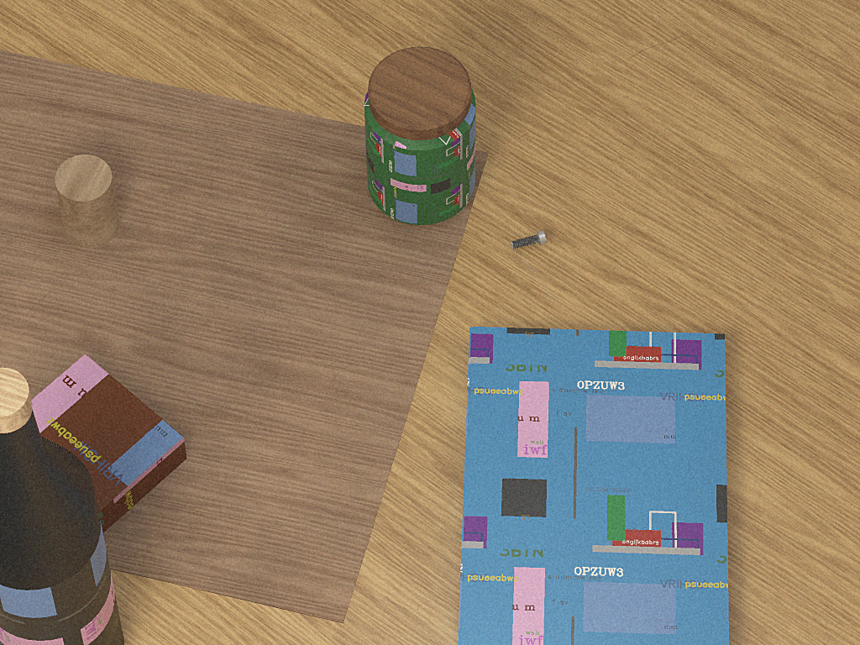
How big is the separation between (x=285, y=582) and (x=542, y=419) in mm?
191

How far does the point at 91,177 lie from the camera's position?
200.9 cm

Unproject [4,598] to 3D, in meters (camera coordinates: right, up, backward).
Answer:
(-0.239, -0.155, -1.760)

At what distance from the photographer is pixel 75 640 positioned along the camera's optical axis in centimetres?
180.7

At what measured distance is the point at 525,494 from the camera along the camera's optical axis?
192.8 cm

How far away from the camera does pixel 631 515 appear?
75.58 inches

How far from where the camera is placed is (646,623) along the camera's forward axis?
74.03 inches

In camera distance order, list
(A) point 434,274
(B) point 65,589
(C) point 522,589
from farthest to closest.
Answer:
(A) point 434,274
(C) point 522,589
(B) point 65,589

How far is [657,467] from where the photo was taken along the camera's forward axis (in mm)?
1938

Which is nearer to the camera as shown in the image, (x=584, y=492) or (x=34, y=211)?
(x=584, y=492)

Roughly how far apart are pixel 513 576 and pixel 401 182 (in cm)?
27.6

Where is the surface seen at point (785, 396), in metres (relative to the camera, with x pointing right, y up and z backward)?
(0.225, -0.047, -1.982)

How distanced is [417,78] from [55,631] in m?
0.433

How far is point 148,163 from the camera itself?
208.0cm

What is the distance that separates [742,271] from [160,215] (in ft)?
1.254

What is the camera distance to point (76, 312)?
6.621ft

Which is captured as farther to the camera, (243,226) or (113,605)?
(243,226)
